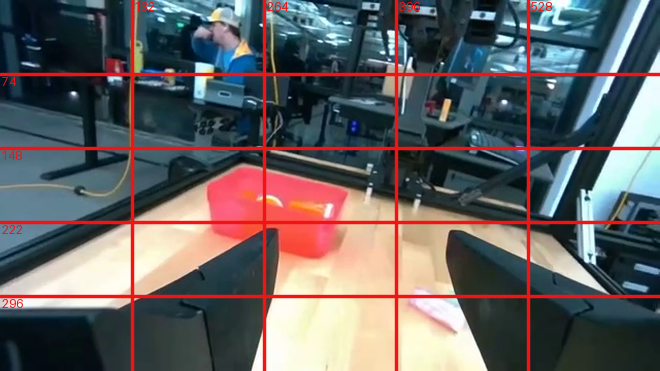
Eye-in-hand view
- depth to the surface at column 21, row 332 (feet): 0.1
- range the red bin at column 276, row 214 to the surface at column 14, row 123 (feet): 13.4
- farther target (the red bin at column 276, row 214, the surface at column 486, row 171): surface at column 486, row 171
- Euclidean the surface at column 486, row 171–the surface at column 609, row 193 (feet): 10.1
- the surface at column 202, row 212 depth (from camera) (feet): 1.7
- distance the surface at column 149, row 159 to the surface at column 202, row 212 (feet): 9.1
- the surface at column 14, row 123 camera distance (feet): 10.4
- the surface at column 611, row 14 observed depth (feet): 10.6
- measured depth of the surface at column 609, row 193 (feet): 10.5
